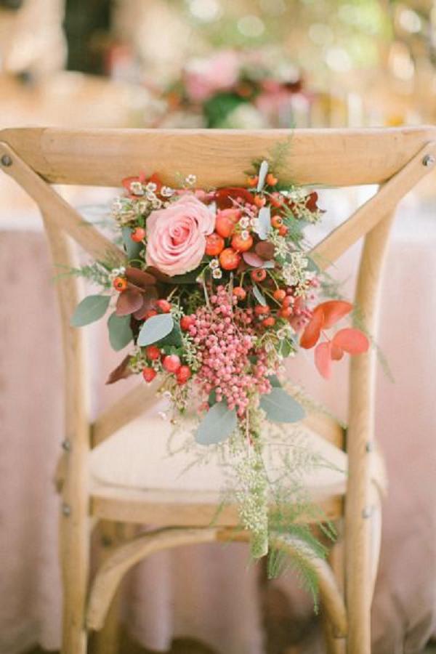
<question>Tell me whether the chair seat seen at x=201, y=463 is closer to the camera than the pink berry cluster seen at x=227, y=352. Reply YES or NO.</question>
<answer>NO.</answer>
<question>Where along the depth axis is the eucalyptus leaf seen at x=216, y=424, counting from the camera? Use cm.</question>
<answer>109.2 cm.</answer>
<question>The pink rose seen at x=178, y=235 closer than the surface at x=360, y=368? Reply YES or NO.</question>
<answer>YES.</answer>
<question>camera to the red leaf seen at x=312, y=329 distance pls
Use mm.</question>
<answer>1097 mm.</answer>
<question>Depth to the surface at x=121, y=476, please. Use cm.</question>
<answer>128.6 cm.</answer>
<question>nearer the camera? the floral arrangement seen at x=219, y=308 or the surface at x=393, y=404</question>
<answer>The floral arrangement seen at x=219, y=308.</answer>
